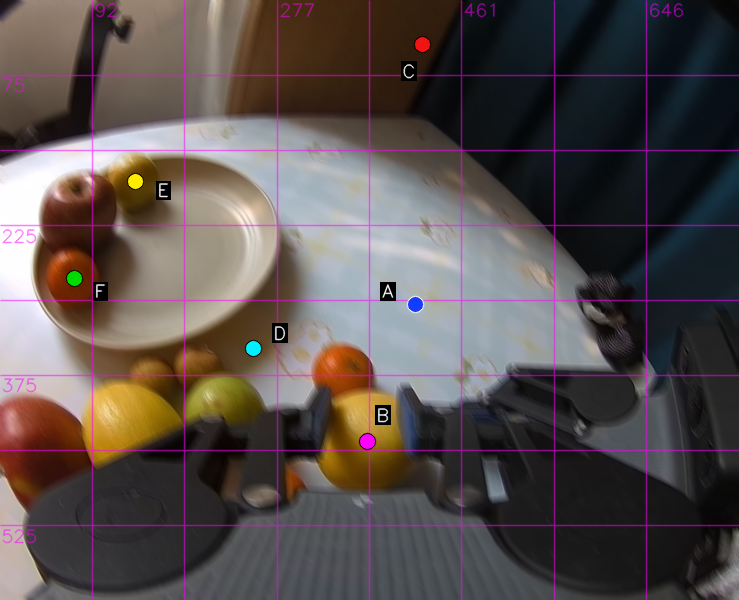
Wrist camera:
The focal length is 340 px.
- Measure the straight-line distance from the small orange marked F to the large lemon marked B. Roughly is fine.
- 200 mm
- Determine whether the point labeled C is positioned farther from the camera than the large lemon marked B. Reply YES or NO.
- YES
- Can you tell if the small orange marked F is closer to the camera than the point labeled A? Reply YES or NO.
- YES
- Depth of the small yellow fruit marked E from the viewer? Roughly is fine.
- 215 mm
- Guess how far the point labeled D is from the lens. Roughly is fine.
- 216 mm
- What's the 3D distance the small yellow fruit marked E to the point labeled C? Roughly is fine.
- 488 mm
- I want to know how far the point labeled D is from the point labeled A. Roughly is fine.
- 137 mm
